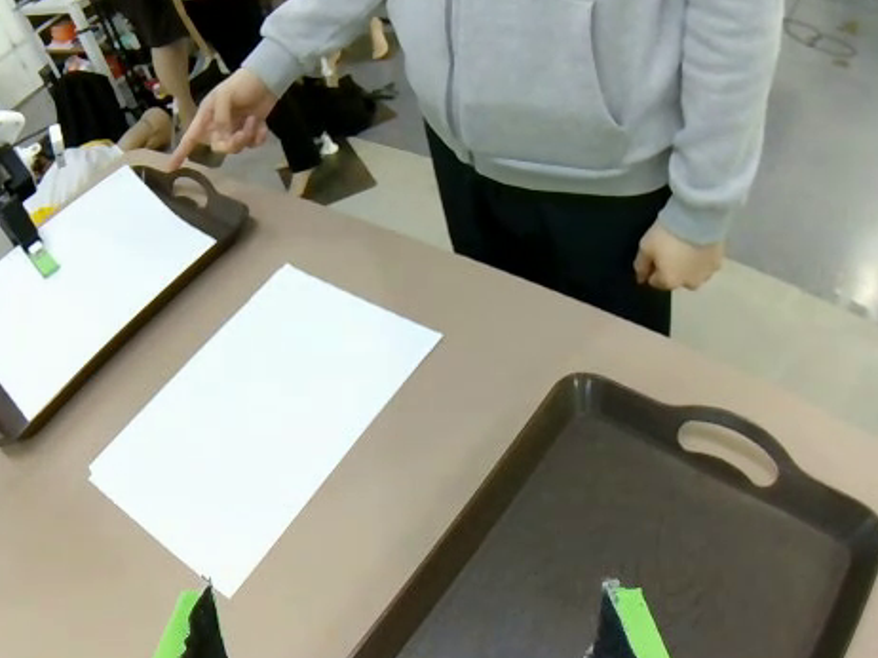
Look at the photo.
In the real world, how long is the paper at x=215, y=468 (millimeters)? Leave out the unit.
294

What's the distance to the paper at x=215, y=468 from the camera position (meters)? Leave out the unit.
0.587

